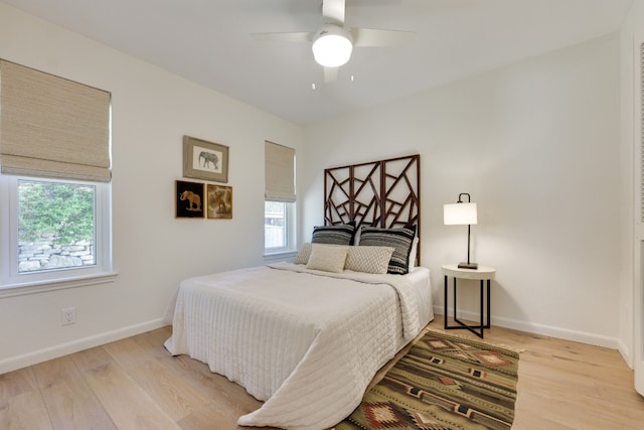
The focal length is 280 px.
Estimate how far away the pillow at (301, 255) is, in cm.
322.5
